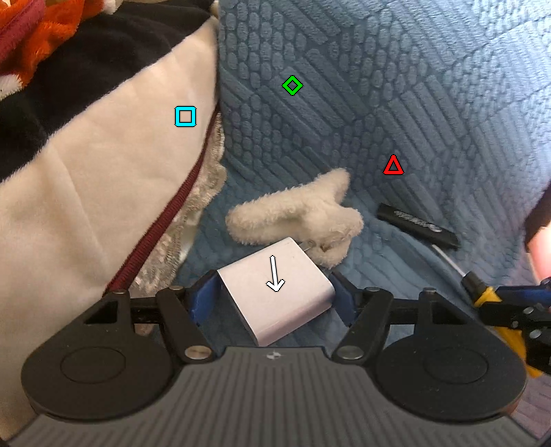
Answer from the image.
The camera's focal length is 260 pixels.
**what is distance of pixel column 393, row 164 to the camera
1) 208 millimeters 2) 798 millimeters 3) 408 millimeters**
1)

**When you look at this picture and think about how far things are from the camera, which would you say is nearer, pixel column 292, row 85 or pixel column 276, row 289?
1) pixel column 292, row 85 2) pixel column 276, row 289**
2)

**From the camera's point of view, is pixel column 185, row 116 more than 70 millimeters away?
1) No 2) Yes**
2)

